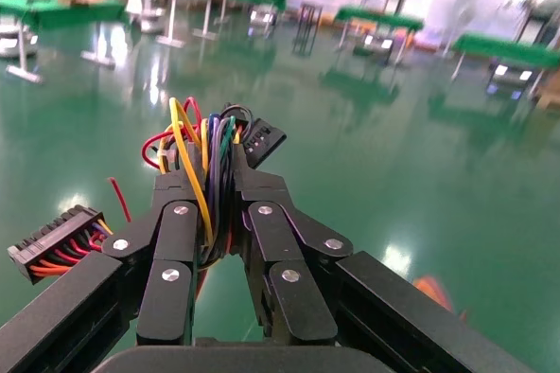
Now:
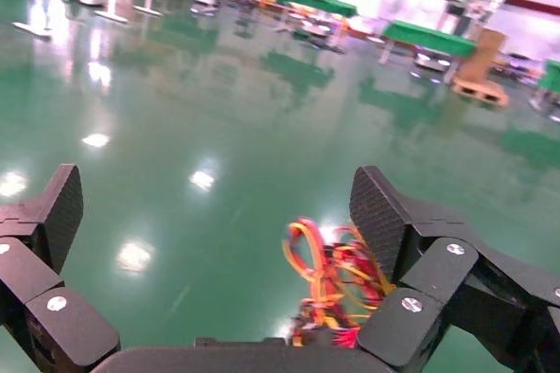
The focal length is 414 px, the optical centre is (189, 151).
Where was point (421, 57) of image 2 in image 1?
[498, 70]
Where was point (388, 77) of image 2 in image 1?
[460, 92]
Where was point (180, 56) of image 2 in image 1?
[236, 77]
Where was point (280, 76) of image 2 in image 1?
[340, 94]
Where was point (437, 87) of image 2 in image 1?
[518, 102]
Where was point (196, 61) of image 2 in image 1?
[252, 81]
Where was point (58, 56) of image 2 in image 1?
[120, 83]
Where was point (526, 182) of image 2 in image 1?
out of view
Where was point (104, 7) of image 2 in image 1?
[163, 33]
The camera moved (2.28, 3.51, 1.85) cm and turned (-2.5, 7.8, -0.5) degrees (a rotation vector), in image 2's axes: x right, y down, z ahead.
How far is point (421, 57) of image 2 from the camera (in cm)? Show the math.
Same point in image 1: (498, 70)
Lens distortion: small
Corrected for the turn = (498, 70) rotated by (2.5, -7.8, 0.5) degrees = (421, 61)
Disparity in y = 61 - 57 = 4 px, too small to triangulate
Depth ≈ 515.4 cm
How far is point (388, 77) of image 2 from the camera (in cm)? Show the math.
Same point in image 1: (460, 92)
Lens distortion: small
Corrected for the turn = (460, 92) rotated by (2.5, -7.8, 0.5) degrees = (388, 80)
Disparity in y = 80 - 77 = 3 px, too small to triangulate
Depth ≈ 463.3 cm
